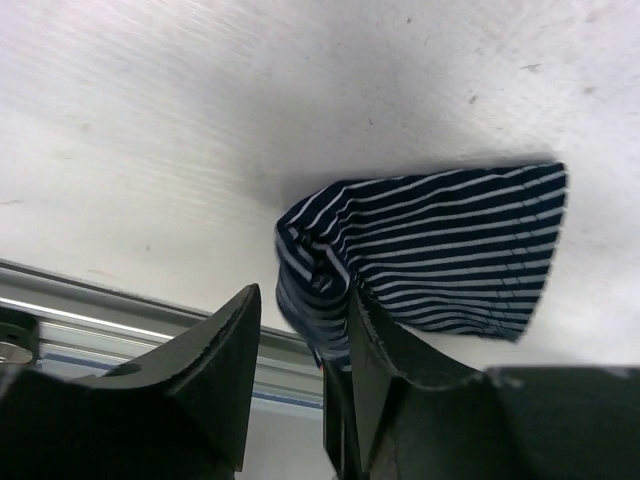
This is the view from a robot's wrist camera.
Prompt: What's the camera depth reading for the point at (369,343) (cm)? Answer in a sentence.
Response: Relative to the camera, the point at (369,343) sits at a depth of 8.9 centimeters.

Prompt: What is the depth value of the point at (577,273) (cm)? Answer in a sentence.
Response: Seen from the camera, the point at (577,273) lies at a depth of 21.1 centimeters.

Prompt: From the camera's point of view, is the point at (249,206) or the point at (29,451) farther away? Answer in a sentence.
Response: Between the point at (29,451) and the point at (249,206), the greater distance from the camera belongs to the point at (249,206).

Prompt: What's the distance to the point at (147,32) from the camera position (cm)? Answer in a sentence.
Response: In camera coordinates, the point at (147,32) has a depth of 12.0 centimeters.

Prompt: closer one? the point at (571,350) / the point at (47,119)
Answer in a sentence.
Response: From the camera's viewpoint, the closer of the point at (571,350) and the point at (47,119) is the point at (47,119).

Prompt: Any idea how far the point at (29,451) is from the point at (147,32) (cm)? Answer in a sentence.
Response: The estimated distance from the point at (147,32) to the point at (29,451) is 12.2 centimeters.

